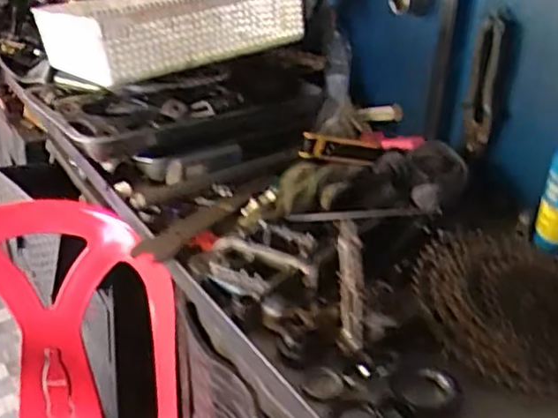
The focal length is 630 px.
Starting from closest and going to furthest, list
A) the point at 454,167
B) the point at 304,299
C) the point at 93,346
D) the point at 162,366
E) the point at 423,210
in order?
the point at 304,299
the point at 423,210
the point at 454,167
the point at 162,366
the point at 93,346

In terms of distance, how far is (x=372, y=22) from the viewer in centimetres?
86.6

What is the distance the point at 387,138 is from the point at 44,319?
599 mm

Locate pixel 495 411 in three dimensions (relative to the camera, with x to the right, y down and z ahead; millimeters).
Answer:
(194, 181, 562)

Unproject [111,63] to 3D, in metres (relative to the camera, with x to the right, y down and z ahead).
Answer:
(-0.198, -0.172, 0.756)

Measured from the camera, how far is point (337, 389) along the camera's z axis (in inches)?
21.09

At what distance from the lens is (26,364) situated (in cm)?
97.7

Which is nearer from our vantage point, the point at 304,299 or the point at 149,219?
the point at 304,299

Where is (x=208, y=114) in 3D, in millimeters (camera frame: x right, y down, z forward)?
(-93, -126, 841)

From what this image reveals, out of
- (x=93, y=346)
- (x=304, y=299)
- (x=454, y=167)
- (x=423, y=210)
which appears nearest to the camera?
(x=304, y=299)

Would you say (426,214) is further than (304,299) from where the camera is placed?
Yes

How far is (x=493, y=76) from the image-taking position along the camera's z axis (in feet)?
2.599

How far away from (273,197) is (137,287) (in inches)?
20.67

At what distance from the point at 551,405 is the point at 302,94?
1.821 feet

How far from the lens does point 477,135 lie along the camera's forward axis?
785 millimetres

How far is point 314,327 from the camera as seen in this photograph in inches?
23.01

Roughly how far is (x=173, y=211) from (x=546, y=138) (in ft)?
1.478

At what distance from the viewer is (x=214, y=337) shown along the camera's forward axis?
0.647 m

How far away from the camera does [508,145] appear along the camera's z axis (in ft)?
2.500

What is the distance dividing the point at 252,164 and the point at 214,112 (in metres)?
0.086

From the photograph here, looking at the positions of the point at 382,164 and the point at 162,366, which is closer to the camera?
the point at 382,164

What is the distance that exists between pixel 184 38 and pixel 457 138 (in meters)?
0.375

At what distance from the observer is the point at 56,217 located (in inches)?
37.58
